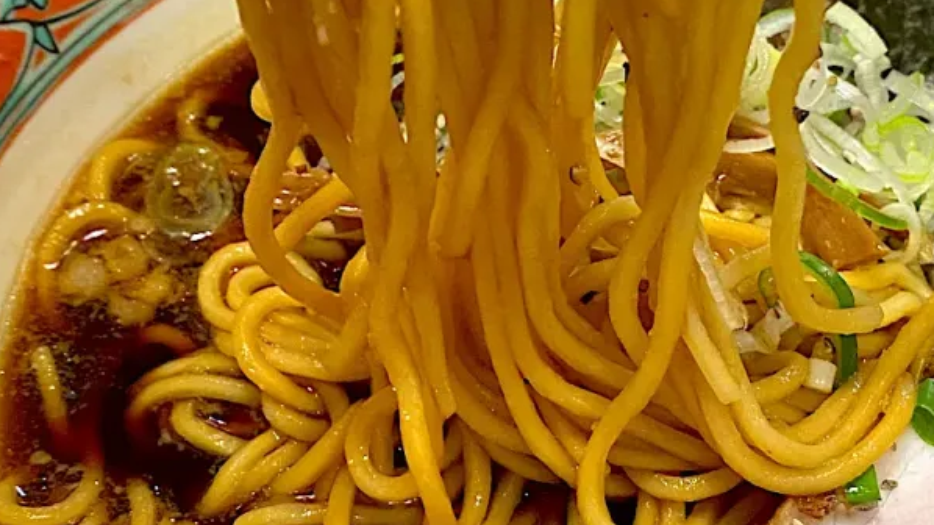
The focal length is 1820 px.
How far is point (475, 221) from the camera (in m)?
0.309
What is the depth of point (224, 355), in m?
0.358
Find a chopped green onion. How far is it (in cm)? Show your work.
Position in the image: (844, 302)
Opposite edges: (814, 252), (853, 377)
Apparent size = √((853 − 814)² + (377 − 252)²) = 131 px
Physical size ≈ 2.4 cm
Depth = focal length × physical size / apparent size = 1820 × 2.4 / 131 = 33.3 cm
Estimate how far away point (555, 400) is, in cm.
32.2
